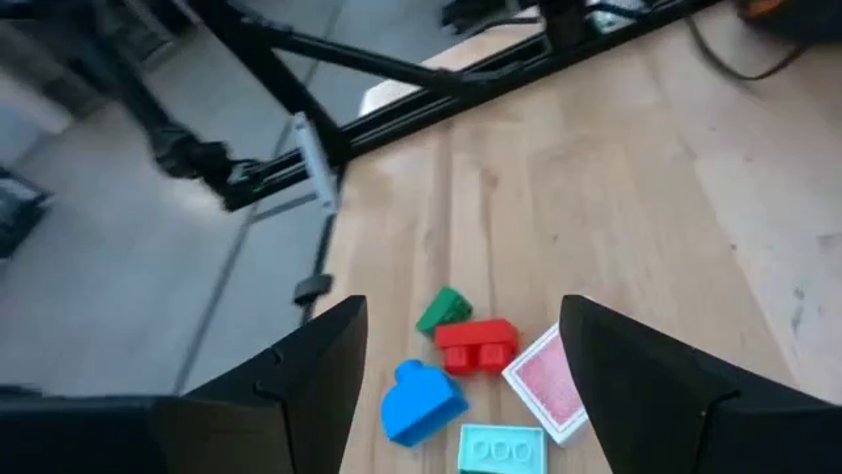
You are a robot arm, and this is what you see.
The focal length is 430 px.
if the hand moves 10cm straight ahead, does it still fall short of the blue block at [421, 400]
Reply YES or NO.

YES

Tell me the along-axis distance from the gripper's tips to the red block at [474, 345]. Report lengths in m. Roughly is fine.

0.20m or so.

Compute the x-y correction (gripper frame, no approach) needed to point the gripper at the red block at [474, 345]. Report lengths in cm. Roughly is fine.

Aligning the claw with the red block at [474, 345] in the gripper's frame takes 3cm right and 15cm down.

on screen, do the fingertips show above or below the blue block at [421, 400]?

The fingertips appear above the blue block at [421, 400] in the image.

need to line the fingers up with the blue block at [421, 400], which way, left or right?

Hmm, left.

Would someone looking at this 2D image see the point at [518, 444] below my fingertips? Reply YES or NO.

YES.

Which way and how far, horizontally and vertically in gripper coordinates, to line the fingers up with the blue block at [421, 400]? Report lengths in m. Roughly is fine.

Aligning the claw with the blue block at [421, 400] in the gripper's own frame takes 0.01m left and 0.18m down.

